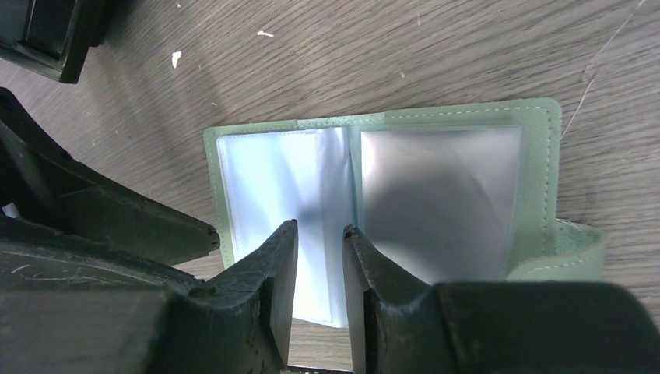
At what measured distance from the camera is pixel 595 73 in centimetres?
10.2

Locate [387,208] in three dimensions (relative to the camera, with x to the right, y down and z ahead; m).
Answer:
(0.027, 0.008, 0.148)

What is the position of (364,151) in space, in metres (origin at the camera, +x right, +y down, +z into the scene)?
(0.017, -0.017, 0.147)

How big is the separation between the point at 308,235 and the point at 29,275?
10.5cm

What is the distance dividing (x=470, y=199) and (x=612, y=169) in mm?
44

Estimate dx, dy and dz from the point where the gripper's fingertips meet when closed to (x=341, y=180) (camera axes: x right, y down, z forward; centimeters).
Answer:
(1.0, -2.3, 0.6)

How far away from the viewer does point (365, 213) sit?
0.15 meters

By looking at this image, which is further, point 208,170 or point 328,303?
point 208,170

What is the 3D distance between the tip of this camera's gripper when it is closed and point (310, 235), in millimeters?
18

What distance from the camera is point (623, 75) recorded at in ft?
0.33

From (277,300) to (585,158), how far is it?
106 mm

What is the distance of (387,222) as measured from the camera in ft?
0.49

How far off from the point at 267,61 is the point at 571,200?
137 mm

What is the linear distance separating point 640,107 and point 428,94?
63 millimetres

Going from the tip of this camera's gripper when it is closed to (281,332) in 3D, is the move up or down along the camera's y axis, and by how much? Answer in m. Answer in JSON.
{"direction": "down", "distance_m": 0.023}

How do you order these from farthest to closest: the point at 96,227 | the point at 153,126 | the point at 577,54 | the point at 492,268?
the point at 153,126, the point at 96,227, the point at 492,268, the point at 577,54

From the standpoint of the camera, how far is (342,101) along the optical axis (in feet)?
0.48

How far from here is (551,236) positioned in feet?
0.39

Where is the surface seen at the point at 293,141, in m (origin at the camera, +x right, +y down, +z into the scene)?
(-0.015, -0.023, 0.155)

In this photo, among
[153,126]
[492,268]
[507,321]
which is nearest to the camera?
[507,321]

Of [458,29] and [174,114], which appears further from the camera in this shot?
[174,114]

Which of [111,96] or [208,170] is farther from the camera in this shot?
[111,96]

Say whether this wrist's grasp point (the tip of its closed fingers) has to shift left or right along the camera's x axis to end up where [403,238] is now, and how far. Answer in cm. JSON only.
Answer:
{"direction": "right", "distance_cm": 3.7}

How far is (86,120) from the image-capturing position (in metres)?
0.25

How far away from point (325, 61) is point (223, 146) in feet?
0.23

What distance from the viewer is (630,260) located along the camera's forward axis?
108 mm

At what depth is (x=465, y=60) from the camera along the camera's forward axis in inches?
4.68
